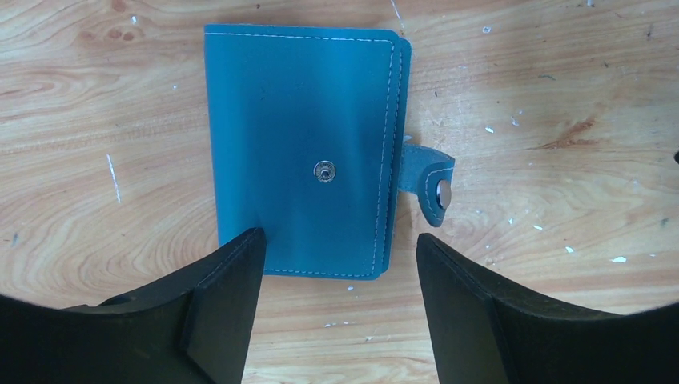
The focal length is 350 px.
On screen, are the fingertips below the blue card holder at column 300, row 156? Yes.
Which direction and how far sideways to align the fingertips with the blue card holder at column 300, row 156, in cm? Left 1.7cm.
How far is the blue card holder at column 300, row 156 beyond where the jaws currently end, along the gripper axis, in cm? Roughly 1.7cm.
